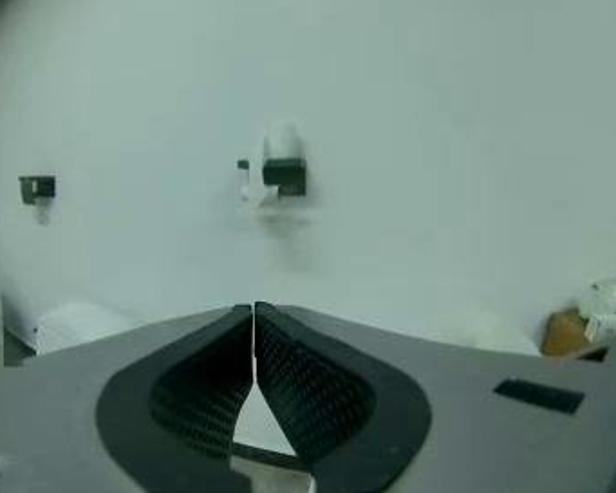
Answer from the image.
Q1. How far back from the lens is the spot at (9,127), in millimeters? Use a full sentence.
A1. The camera is separated from the spot at (9,127) by 837 millimeters.

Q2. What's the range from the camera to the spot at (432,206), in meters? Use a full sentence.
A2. Looking through the camera, the spot at (432,206) is about 0.722 meters away.

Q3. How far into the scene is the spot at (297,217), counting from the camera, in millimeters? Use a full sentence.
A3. The distance from the camera to the spot at (297,217) is 766 millimeters.

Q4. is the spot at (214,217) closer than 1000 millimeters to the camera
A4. Yes

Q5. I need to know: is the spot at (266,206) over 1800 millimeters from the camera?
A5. No

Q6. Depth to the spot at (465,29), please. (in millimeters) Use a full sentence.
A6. The estimated depth of the spot at (465,29) from the camera is 589 millimeters.

